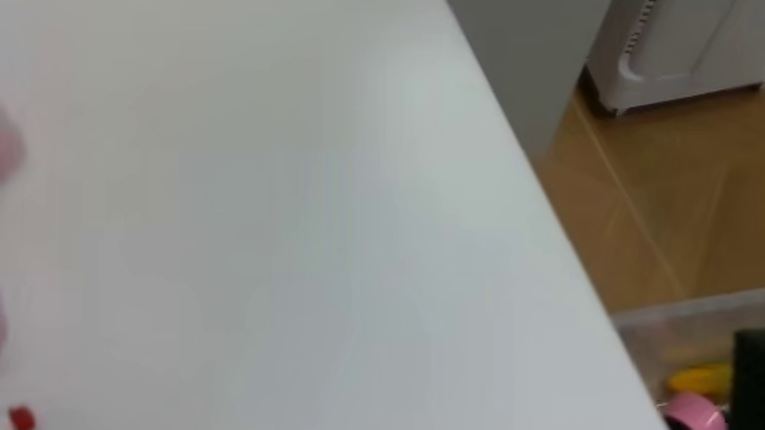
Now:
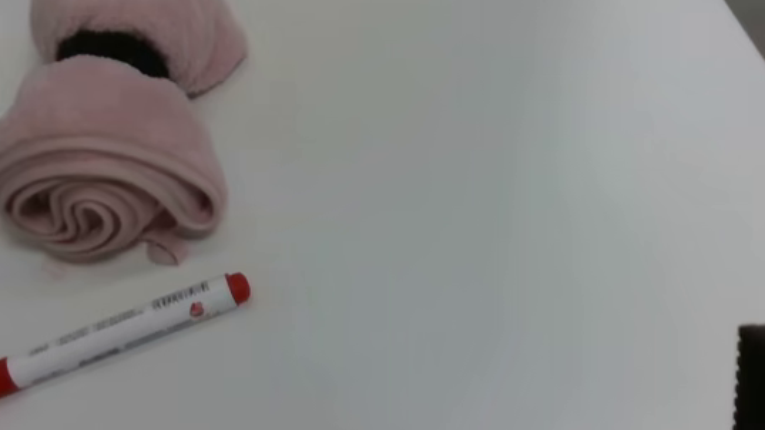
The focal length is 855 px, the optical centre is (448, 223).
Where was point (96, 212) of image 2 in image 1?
out of view
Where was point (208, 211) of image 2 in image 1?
out of view
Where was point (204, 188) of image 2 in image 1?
out of view
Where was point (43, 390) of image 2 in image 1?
out of view
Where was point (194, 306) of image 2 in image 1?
out of view
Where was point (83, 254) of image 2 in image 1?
out of view
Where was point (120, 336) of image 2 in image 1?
out of view
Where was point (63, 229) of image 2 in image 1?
out of view
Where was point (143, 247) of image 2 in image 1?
out of view
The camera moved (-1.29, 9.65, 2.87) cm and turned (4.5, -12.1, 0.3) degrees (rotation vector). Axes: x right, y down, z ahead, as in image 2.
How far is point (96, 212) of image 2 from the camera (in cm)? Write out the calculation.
Match in image 1: out of view, so can't triangulate
Estimated depth ≈ 40.8 cm
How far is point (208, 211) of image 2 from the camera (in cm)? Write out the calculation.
Match in image 1: out of view, so can't triangulate
Estimated depth ≈ 42.0 cm
